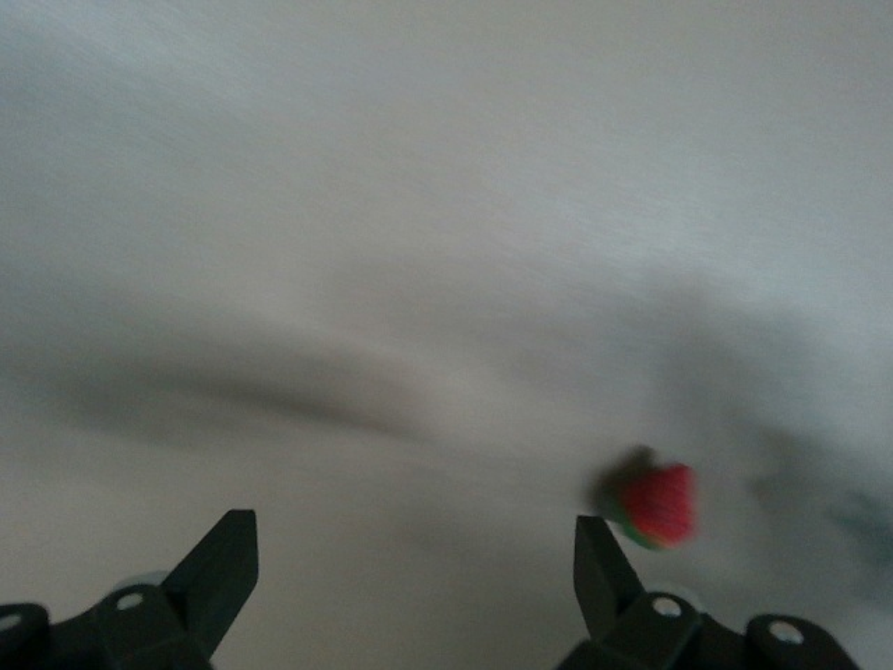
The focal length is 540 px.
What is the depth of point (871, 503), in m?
0.269
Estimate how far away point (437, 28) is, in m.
0.184
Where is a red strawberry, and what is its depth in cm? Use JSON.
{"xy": [659, 499], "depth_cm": 23.4}
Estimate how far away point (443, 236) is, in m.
0.203
